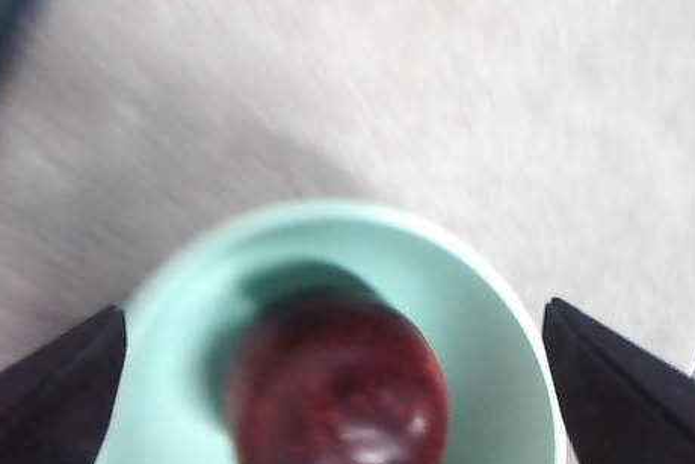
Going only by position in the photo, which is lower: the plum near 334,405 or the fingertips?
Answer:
In the photo, the plum near 334,405 appears lower than the fingertips.
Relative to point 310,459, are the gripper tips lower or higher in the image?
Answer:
In the image, the gripper tips appear higher than point 310,459.
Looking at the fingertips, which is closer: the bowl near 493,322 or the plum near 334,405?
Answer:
In the comparison of the bowl near 493,322 and the plum near 334,405, the gripper's nearest is the plum.
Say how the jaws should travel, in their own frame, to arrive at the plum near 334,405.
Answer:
The hand-frame displacement from the fingertips to the plum near 334,405 is 0.002 m to the left, 0.045 m down and 0.031 m forward.
